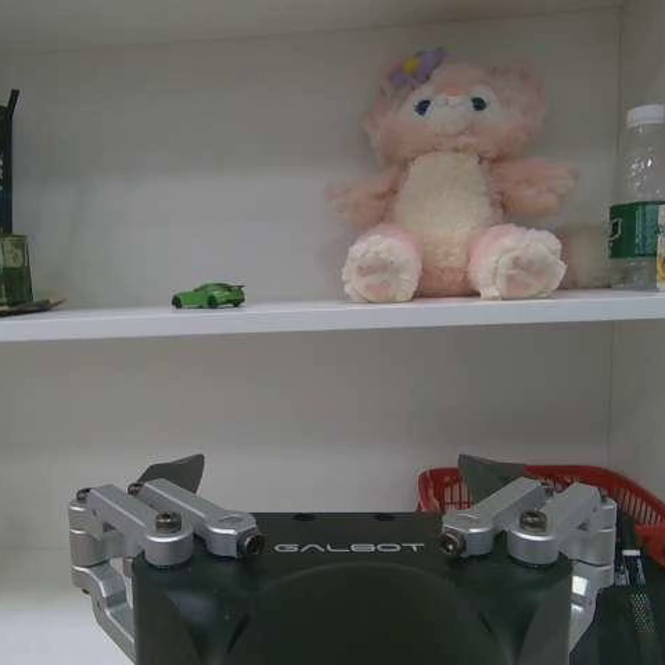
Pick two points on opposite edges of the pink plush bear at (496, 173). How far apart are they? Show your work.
Real span: about 19.6 cm
Edge pixels: (374, 177), (572, 171)
Apparent span = sqrt((572 - 374)^2 + (177 - 171)^2) = 198 px
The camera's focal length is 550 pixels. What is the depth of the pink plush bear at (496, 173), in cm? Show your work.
Distance = focal length * real span / apparent span = 550 * 19.6 / 198 = 54.4 cm
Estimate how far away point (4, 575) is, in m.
0.703
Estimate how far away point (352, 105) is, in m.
0.664
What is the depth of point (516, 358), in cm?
69.1
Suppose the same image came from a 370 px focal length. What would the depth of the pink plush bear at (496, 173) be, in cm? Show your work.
Distance = focal length * real span / apparent span = 370 * 19.6 / 198 = 36.6 cm
